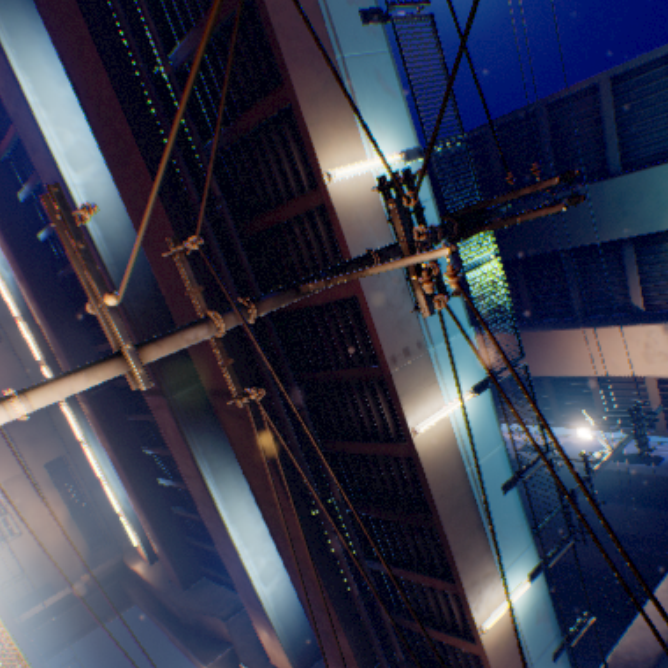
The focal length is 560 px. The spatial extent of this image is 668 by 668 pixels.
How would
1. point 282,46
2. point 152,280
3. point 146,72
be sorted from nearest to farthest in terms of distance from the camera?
point 282,46
point 146,72
point 152,280

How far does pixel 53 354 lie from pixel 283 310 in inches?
900

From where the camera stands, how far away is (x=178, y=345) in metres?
5.47

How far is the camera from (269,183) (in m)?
12.0

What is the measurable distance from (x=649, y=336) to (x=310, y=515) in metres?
15.0

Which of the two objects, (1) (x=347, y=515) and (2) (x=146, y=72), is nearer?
(2) (x=146, y=72)

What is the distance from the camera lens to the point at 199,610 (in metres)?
25.6

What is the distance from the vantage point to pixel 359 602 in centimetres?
1375

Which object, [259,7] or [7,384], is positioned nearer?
[259,7]

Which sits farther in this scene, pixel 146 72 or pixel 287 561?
pixel 287 561

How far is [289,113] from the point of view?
1106 centimetres

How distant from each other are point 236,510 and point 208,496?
103 cm

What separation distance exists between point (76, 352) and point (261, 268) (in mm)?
16694

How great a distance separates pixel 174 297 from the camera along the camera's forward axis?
13.8 meters

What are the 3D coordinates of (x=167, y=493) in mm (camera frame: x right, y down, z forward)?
(-8405, 8168, 28075)

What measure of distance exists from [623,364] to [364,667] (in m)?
15.3

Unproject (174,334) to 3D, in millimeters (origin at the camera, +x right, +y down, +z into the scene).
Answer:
(-1506, 43, 5461)

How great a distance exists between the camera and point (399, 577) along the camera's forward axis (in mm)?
14025

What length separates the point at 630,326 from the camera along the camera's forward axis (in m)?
21.2

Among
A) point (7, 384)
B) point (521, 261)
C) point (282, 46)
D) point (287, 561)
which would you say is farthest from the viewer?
point (7, 384)

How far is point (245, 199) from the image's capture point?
12902 mm

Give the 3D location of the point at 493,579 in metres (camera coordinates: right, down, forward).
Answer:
(3.66, 5.68, 12.21)

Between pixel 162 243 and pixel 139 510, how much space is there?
65.2 ft
